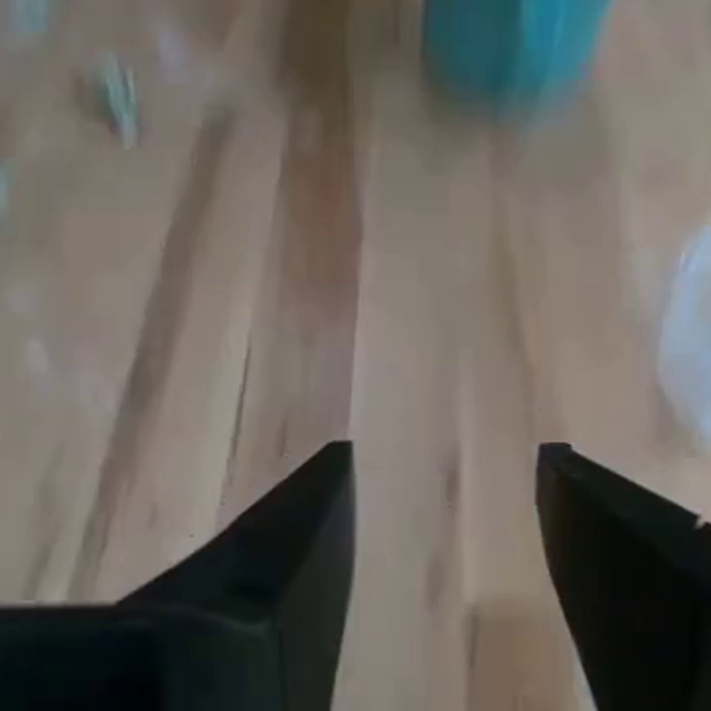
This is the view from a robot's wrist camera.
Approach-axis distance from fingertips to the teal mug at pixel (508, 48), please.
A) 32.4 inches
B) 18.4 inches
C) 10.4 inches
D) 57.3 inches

C

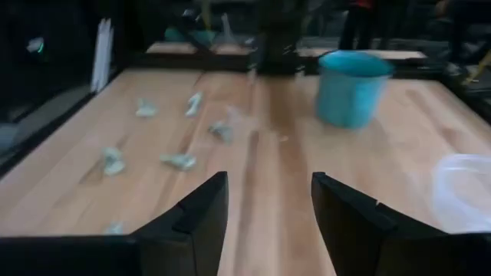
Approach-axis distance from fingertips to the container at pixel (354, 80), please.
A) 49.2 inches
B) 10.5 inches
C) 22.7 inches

B

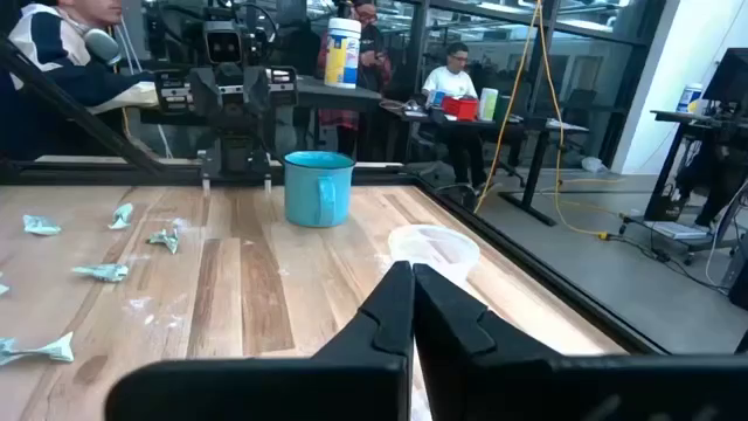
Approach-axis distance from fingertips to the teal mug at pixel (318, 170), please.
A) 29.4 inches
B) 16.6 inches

B

